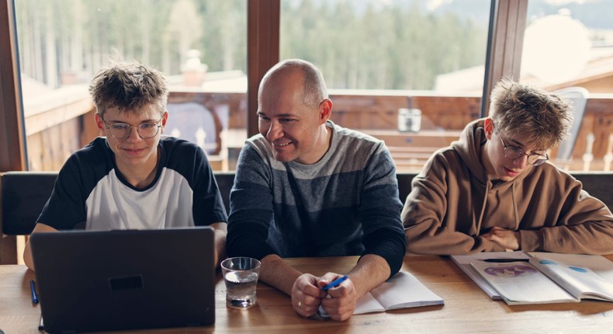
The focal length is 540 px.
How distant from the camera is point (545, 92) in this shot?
5.76 ft

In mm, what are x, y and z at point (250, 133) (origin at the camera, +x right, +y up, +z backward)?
(-250, 150, -2385)

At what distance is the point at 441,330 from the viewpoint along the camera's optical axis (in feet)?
3.96

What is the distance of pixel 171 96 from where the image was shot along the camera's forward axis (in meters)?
2.42

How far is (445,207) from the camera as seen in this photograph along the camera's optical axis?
6.08 ft

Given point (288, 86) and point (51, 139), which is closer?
point (288, 86)

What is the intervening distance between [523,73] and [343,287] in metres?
1.75

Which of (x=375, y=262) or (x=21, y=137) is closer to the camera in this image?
(x=375, y=262)

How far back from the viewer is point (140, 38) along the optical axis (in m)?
2.32

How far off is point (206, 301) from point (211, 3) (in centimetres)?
152

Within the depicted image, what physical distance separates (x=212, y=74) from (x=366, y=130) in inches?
31.1

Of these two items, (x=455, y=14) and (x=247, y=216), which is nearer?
(x=247, y=216)

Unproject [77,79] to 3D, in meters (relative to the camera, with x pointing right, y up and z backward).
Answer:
(-1.00, 0.38, -2.34)

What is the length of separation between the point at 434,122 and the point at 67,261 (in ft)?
6.55

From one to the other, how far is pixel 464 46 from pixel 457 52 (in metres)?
0.04

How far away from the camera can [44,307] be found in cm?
110

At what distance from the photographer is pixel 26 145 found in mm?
2293

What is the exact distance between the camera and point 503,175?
5.91ft

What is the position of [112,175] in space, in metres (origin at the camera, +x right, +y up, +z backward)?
(-0.61, -0.03, -1.70)

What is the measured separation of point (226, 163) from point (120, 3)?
831mm

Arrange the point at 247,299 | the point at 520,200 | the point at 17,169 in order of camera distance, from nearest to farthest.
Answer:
the point at 247,299 → the point at 520,200 → the point at 17,169

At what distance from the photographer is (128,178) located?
171 centimetres

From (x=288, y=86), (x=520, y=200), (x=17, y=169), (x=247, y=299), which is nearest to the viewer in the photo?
(x=247, y=299)
